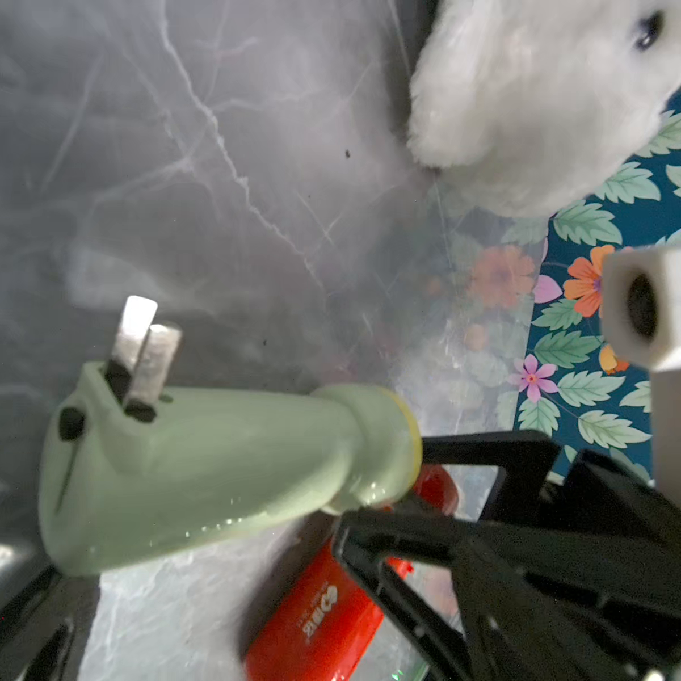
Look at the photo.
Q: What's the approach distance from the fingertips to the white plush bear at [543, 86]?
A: 105 mm
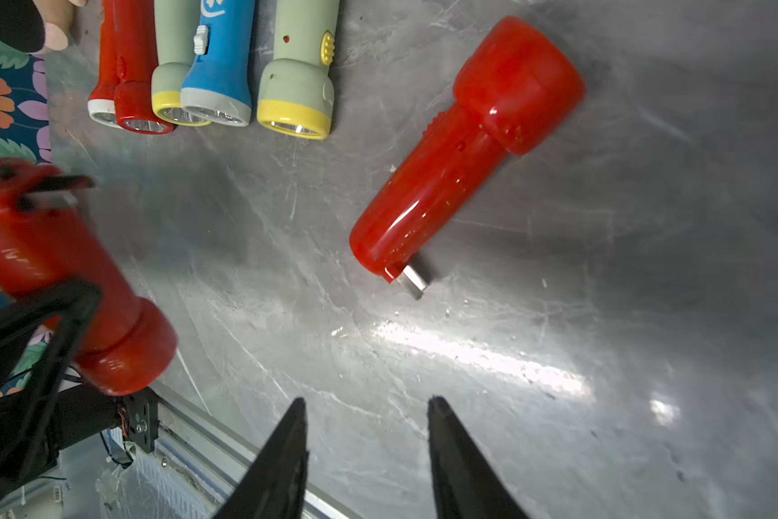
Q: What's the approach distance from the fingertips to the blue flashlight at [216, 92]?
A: 174 mm
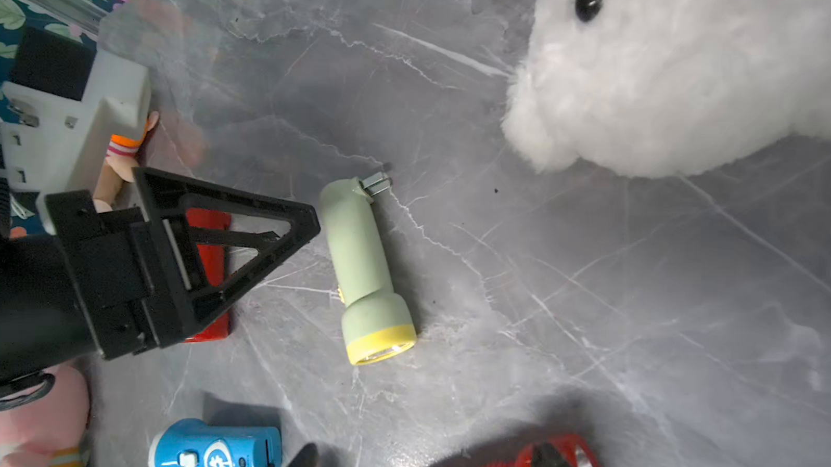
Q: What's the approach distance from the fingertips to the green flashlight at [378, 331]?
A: 116 mm
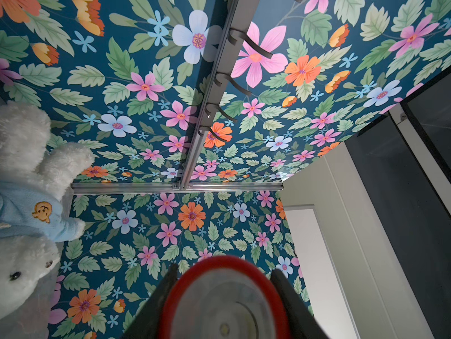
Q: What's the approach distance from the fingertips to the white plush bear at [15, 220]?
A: 155 mm
